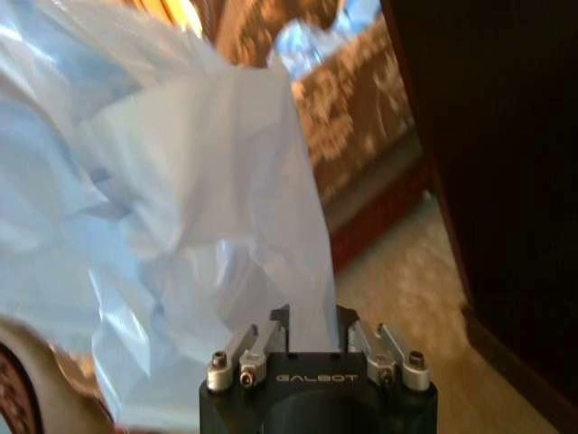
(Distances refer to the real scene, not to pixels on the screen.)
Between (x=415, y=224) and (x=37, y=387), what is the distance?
109.4cm

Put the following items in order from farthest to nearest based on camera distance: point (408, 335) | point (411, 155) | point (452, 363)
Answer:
point (411, 155)
point (408, 335)
point (452, 363)

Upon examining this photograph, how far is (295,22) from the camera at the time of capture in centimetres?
123.6

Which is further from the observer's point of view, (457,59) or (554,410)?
(554,410)

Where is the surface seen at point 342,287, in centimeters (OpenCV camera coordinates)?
(16.0, 15.3, 92.7)

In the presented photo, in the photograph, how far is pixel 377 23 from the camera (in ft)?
2.529

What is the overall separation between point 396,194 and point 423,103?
46.5cm

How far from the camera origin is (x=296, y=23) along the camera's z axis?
3.692 feet

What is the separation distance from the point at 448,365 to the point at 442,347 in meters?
0.037

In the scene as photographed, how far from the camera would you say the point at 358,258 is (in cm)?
97.2

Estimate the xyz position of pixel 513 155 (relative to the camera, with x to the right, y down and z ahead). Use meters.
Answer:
(0.250, -0.057, 0.328)

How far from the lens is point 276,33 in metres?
1.227

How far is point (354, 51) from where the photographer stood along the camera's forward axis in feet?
2.415

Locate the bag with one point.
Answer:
[180, 226]

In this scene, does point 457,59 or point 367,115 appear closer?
point 457,59

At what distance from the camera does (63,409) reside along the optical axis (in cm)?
76.0

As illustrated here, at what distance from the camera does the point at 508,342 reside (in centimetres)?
46.6

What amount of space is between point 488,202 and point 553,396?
23.1 centimetres
